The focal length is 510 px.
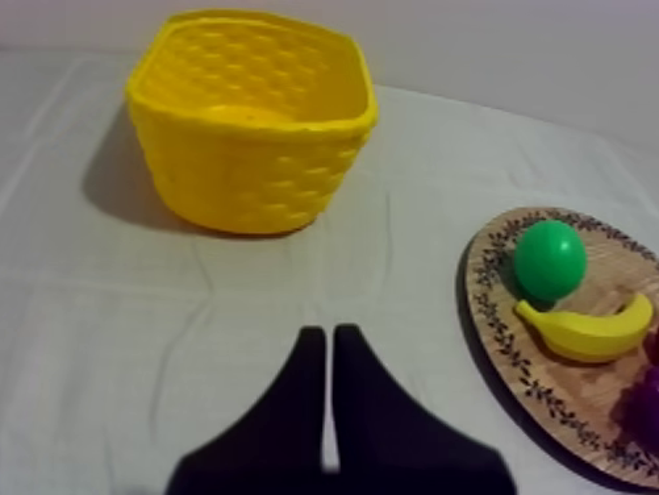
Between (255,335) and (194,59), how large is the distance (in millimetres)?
298

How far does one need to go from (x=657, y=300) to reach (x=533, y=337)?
19.5 cm

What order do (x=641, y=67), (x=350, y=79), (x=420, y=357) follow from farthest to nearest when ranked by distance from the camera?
1. (x=641, y=67)
2. (x=350, y=79)
3. (x=420, y=357)

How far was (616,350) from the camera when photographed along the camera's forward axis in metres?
0.368

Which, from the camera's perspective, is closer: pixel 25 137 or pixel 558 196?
pixel 25 137

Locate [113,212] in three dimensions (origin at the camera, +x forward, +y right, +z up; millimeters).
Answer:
(407, -184, 30)

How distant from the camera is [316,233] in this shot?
17.37 inches

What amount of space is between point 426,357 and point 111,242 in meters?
0.260

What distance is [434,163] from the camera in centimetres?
57.0

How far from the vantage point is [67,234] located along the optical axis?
14.91 inches

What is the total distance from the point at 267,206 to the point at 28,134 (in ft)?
0.992

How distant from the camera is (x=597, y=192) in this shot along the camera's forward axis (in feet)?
1.996

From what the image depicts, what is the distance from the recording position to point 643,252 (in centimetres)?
50.3

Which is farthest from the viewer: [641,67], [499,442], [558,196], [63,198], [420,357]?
[641,67]

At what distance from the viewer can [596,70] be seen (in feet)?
2.188

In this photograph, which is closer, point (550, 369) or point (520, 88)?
point (550, 369)

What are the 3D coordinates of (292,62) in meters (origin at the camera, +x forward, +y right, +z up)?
(0.516, -0.039, 0.197)

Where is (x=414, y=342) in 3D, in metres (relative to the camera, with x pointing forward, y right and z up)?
(0.365, 0.063, -0.070)

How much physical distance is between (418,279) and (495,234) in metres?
0.099

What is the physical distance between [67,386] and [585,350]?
380mm

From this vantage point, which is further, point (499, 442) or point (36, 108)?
point (36, 108)

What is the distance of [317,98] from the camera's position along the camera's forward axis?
0.526 m

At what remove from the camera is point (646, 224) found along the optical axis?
0.579m
